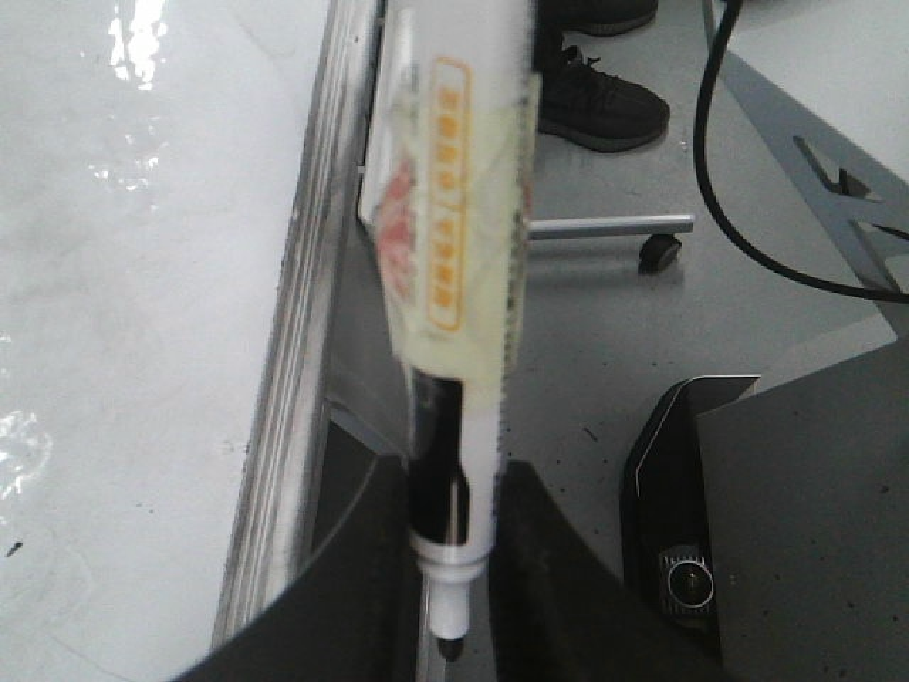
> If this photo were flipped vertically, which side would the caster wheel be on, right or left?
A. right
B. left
A. right
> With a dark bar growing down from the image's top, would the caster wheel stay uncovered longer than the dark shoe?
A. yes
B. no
A. yes
